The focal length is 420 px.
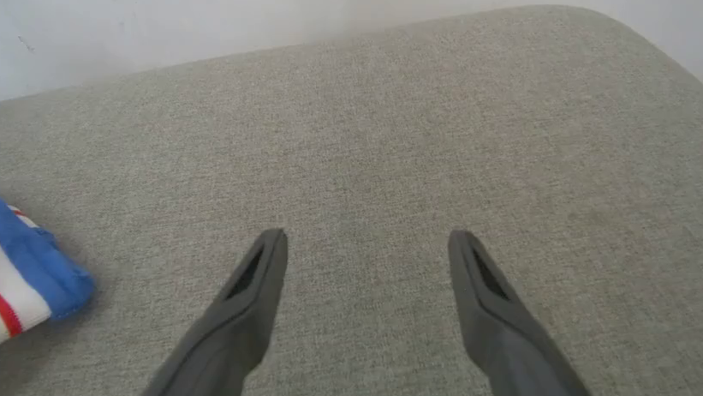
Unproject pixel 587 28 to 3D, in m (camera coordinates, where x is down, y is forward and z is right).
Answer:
(-0.134, 0.322, 0.186)

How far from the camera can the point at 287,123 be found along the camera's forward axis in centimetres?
25.8

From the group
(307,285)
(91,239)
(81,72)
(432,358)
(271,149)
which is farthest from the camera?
(81,72)

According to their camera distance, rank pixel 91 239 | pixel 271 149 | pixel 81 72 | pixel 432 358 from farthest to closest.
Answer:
pixel 81 72 → pixel 271 149 → pixel 91 239 → pixel 432 358

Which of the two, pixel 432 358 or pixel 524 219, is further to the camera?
pixel 524 219

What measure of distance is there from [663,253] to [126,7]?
49.7 cm

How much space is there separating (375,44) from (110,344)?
0.27 meters

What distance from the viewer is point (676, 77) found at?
27.0 centimetres

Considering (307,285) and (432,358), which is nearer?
(432,358)

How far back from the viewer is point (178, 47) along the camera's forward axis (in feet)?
1.54

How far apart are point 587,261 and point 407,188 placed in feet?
0.28

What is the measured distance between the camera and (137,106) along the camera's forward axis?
0.989 ft

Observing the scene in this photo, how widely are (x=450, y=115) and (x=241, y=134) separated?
0.13 metres

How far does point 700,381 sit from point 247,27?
0.47m

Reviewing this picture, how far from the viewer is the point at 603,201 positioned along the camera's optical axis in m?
0.20

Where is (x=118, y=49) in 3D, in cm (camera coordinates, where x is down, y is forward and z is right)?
(-16.3, 46.6, -25.6)

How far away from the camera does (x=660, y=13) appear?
1.567 feet

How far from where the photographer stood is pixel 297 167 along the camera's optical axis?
0.23 m

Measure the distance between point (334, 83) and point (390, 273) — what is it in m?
0.16

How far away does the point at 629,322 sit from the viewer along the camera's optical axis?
0.508 ft

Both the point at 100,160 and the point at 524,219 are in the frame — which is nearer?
the point at 524,219

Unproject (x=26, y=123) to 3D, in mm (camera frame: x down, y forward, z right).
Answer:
(-54, 310, -237)

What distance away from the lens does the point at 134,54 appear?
0.47 meters
